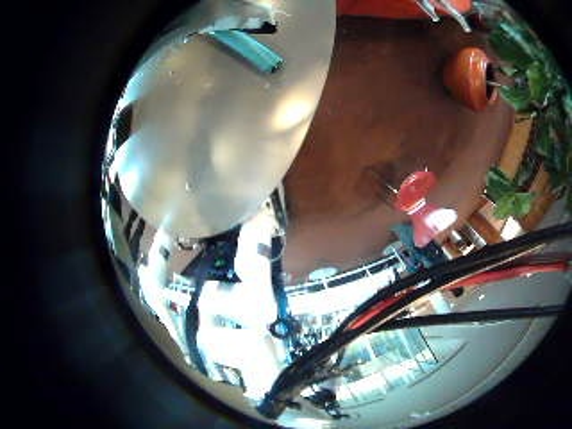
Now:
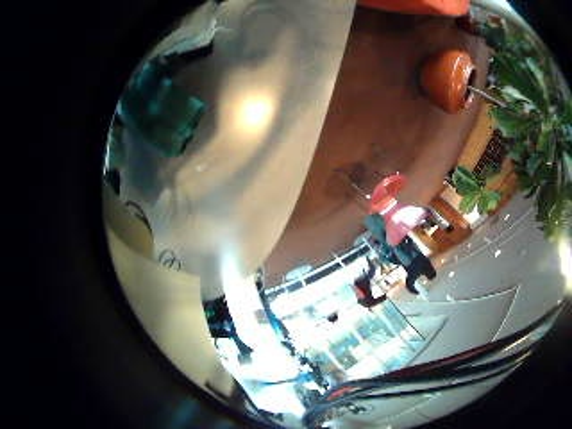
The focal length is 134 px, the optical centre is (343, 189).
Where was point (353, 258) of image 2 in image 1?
[380, 268]
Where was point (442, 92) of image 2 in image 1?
[464, 88]
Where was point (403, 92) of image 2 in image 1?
[427, 93]
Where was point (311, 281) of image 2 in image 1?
[334, 285]
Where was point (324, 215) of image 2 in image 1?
[353, 214]
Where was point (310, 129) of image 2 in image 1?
[317, 74]
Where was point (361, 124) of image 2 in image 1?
[389, 123]
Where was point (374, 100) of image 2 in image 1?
[400, 101]
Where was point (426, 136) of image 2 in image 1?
[458, 140]
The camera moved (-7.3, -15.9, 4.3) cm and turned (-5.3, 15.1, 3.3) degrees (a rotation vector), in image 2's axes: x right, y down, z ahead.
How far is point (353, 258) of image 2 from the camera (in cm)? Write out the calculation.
Same point in image 1: (380, 268)
Lens distortion: too large to triangulate
Depth ≈ 333.7 cm
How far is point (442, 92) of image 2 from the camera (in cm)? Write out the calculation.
Same point in image 1: (464, 88)
Lens distortion: too large to triangulate
Depth ≈ 82.3 cm
